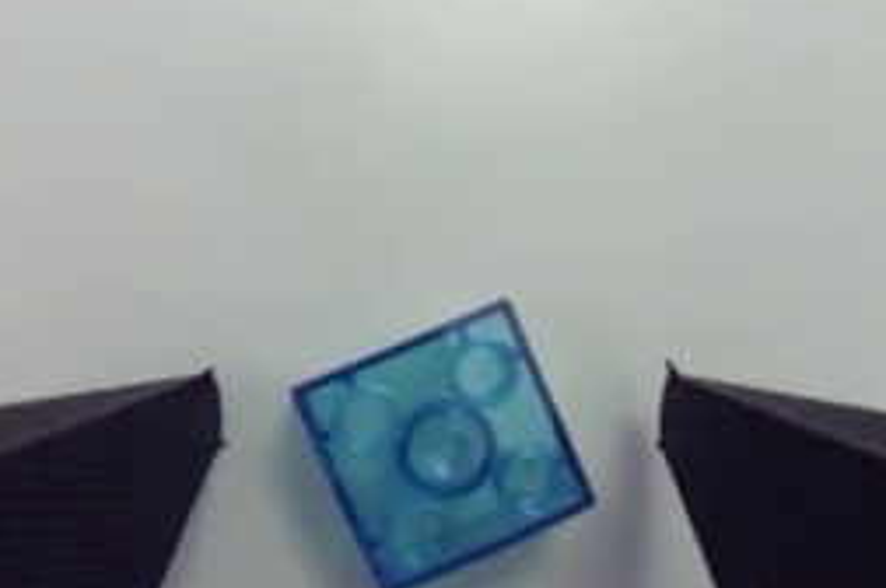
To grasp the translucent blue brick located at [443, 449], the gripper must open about 3 centimeters.
